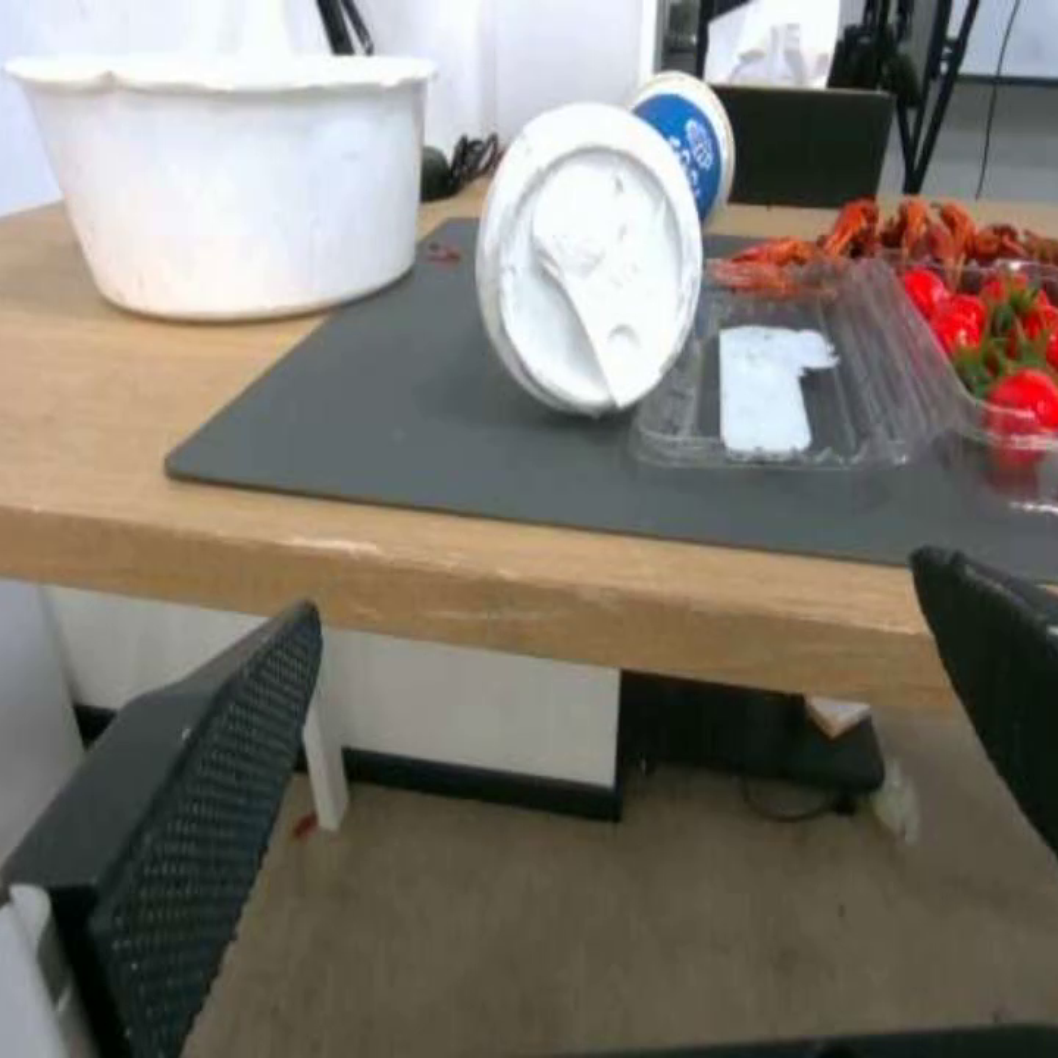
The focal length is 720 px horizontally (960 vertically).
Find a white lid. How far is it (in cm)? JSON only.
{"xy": [588, 266], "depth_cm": 26.5}
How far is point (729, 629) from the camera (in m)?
0.21
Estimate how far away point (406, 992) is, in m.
0.91
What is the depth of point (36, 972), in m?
0.06
